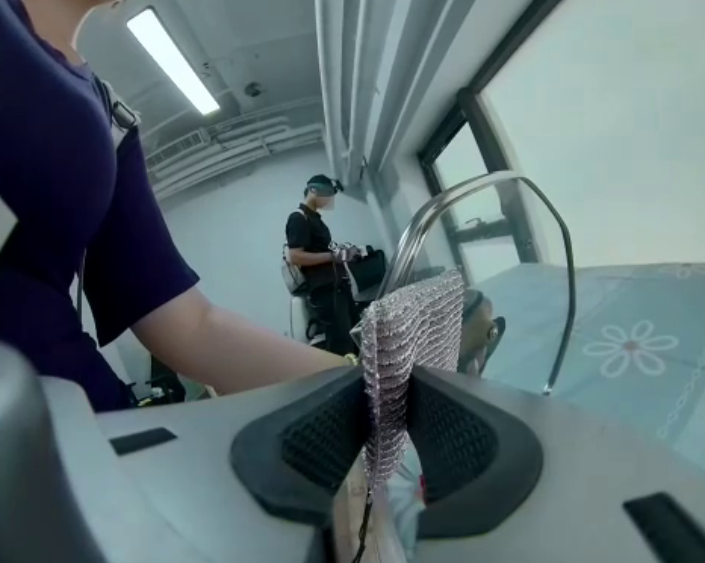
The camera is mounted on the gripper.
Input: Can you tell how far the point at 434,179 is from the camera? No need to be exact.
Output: 76 in
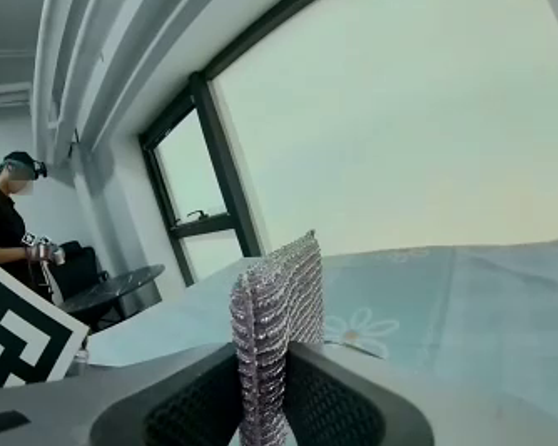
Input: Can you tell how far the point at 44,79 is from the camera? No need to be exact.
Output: 38 in
